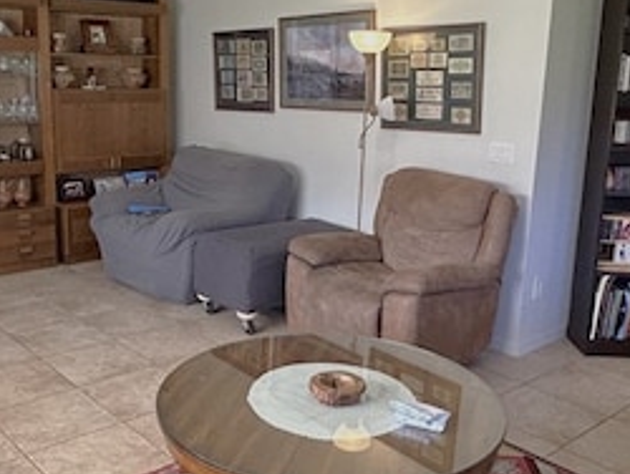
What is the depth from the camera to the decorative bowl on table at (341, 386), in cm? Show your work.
Edges: (309, 388), (366, 388)
True size across the line of sight ~ 18.8 cm
Size in pixels = 366 - 309 = 57 px
Focal length ~ 710 px
Distance from the camera = focal length * true size / size in pixels = 710 * 18.8 / 57 = 234.2 cm
